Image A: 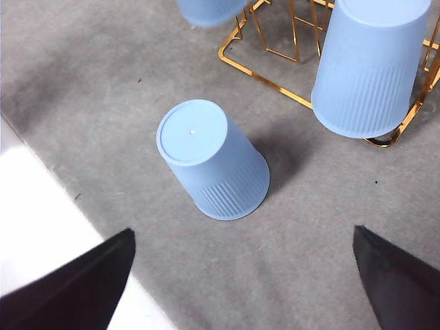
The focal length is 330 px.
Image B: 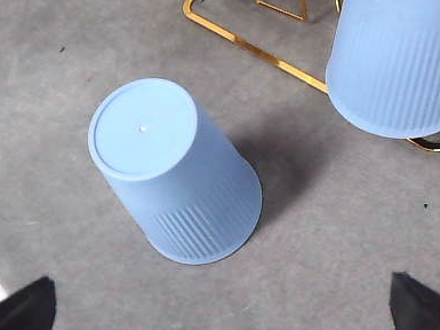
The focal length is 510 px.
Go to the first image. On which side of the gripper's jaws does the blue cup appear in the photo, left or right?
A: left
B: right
B
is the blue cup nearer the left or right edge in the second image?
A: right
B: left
A
